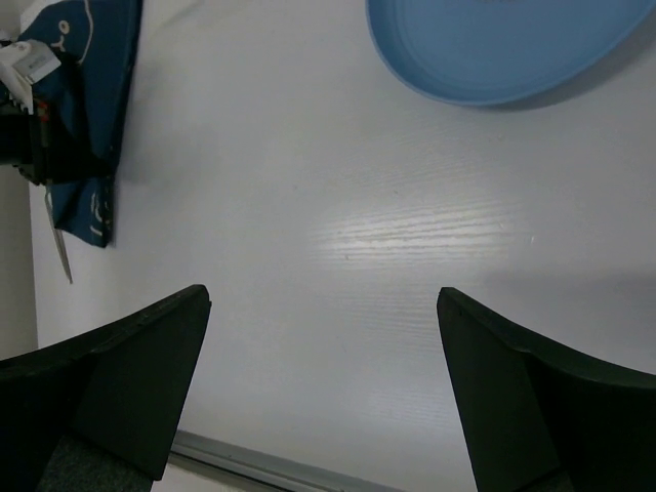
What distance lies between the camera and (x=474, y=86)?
28.4 centimetres

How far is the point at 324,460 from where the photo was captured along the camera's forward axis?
1.218 ft

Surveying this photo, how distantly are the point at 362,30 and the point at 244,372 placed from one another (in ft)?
1.153

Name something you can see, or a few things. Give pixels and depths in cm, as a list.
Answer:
- plate [502, 41]: 27.6 cm

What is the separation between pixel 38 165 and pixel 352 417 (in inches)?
17.37

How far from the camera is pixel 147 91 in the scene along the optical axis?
516mm

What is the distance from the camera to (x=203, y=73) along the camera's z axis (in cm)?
45.4

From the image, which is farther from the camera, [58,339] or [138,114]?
[58,339]

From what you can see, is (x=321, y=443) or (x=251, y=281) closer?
(x=321, y=443)

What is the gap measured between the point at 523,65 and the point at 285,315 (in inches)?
11.32

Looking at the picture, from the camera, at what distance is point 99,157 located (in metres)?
0.547

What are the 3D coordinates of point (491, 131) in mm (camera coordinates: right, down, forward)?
(109, -79, 283)

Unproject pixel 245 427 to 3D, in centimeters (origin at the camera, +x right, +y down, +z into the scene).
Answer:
(-9.8, 19.8, 42.8)

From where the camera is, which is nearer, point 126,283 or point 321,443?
point 321,443

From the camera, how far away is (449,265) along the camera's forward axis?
0.991 feet

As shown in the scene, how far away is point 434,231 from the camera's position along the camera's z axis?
30.8cm

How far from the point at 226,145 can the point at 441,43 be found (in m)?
0.244

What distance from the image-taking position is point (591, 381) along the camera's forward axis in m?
0.063
